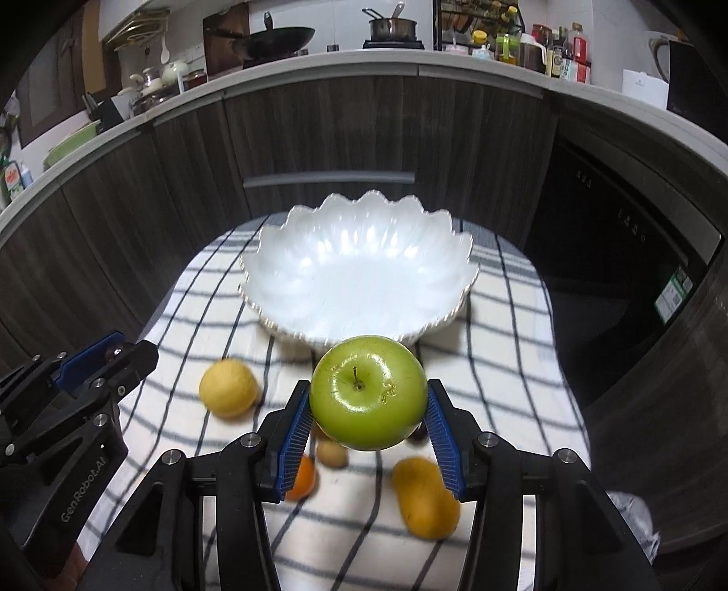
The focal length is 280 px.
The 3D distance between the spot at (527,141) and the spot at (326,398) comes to 0.88m.
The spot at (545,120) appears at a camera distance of 0.54m.
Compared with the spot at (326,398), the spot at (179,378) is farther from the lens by 0.19m.
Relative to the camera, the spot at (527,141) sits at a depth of 0.61m.
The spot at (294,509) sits 0.19m from the camera.
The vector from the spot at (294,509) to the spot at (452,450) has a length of 0.20m.
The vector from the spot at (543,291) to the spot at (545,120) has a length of 0.60m.
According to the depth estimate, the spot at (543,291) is 0.36m from the camera.
